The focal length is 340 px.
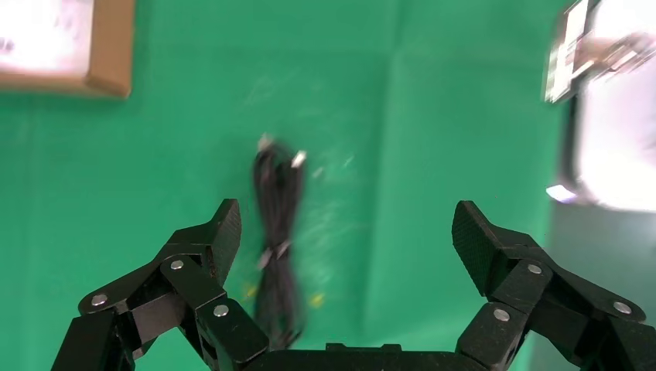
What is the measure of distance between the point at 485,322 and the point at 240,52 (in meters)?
0.32

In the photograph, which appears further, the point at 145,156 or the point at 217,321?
the point at 145,156

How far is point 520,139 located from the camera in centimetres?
32.6

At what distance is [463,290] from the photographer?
0.32m

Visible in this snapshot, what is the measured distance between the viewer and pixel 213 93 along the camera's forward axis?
12.90 inches

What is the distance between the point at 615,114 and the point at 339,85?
11.36 inches

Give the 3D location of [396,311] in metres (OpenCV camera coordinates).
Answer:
(0.065, 0.118, 0.323)

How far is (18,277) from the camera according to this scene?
0.32 meters

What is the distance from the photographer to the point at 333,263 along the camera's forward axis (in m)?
0.32

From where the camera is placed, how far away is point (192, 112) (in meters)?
0.33

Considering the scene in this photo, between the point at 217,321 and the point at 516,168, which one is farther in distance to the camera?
the point at 516,168

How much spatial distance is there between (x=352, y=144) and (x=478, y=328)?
0.26 metres

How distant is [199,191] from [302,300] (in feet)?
0.47

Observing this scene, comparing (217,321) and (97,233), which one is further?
(97,233)

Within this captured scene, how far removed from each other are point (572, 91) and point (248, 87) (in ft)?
1.08

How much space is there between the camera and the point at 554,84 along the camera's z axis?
34.0 cm

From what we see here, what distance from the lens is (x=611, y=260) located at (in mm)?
349

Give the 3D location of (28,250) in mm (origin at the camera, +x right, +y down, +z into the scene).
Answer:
(-292, 59, 324)

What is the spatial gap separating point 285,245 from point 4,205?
0.28 m

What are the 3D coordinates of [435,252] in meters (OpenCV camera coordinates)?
(0.101, 0.060, 0.321)

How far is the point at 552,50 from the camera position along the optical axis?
337 millimetres
